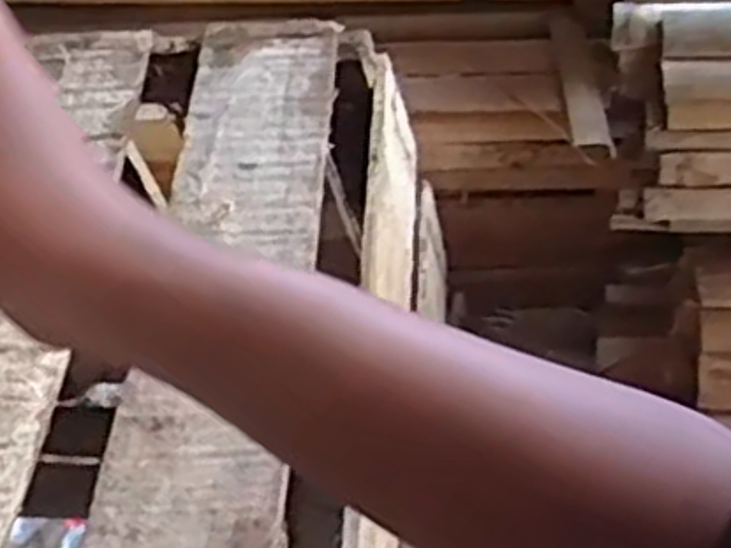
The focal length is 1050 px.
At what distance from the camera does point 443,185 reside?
0.837 m

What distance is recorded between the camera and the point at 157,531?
0.435m

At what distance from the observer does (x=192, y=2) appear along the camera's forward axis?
0.924 m

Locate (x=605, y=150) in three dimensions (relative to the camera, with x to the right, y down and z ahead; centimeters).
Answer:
(16.9, -8.7, 72.3)

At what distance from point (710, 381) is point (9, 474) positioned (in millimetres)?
344

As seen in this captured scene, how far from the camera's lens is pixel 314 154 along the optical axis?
21.87 inches

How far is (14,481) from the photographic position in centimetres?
46.2

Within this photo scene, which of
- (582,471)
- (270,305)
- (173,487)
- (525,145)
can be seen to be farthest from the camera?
(525,145)

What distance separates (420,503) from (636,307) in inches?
15.59

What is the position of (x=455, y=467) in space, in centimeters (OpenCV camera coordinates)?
(3.0, 6.3, 35.2)

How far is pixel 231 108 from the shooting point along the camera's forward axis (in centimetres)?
58.6

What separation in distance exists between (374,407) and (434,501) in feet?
0.146

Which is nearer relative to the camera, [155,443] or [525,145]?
[155,443]

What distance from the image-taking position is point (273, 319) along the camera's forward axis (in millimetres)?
327

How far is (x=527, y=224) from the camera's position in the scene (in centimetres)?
83.7

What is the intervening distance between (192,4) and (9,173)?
2.165ft

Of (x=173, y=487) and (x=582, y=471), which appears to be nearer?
(x=582, y=471)

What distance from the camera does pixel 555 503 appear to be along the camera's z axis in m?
0.356

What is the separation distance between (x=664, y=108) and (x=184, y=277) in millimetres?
323

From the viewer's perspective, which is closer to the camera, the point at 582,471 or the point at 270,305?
the point at 270,305

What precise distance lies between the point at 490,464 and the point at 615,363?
38.0 centimetres

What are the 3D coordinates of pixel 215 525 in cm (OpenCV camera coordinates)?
(-5.6, 9.7, 43.2)

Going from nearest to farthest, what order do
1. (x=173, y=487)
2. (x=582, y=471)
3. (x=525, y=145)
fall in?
(x=582, y=471) → (x=173, y=487) → (x=525, y=145)
